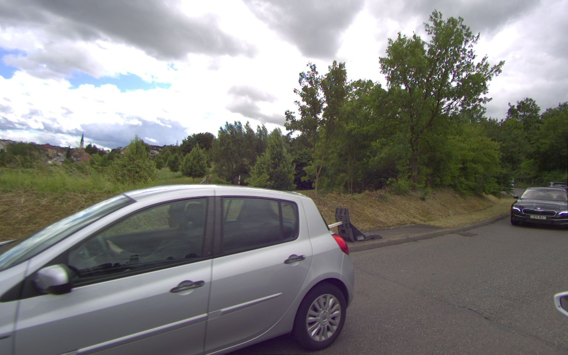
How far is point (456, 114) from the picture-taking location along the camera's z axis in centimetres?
1488

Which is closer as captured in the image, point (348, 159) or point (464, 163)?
point (464, 163)

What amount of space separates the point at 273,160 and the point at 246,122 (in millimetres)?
40602

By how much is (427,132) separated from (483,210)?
449 centimetres

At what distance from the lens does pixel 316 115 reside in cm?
1250

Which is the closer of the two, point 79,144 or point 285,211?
point 285,211

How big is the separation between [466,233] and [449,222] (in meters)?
0.98

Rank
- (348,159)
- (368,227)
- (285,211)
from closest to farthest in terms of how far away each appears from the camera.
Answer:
(285,211) < (368,227) < (348,159)

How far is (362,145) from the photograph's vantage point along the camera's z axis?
2061cm

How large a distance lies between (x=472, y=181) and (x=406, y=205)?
8399 millimetres

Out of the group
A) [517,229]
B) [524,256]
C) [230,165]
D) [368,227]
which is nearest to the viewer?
[368,227]

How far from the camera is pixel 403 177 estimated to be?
49.0ft

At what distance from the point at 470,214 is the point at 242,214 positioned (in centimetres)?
1291

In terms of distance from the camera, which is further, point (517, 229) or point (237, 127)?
point (237, 127)

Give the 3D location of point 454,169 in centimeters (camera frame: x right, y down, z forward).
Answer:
(985, -59, 1707)

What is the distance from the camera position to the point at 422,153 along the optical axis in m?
14.7

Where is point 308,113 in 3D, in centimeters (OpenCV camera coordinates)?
(84, -243, 1106)

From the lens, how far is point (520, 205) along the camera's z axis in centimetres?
1149

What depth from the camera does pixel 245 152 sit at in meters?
64.5

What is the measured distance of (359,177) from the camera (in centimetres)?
1988

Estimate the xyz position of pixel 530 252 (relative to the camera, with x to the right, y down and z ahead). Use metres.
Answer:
(5.49, 1.57, 6.55)

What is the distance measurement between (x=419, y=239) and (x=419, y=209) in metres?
4.58

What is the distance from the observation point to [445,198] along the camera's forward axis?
14.9 meters
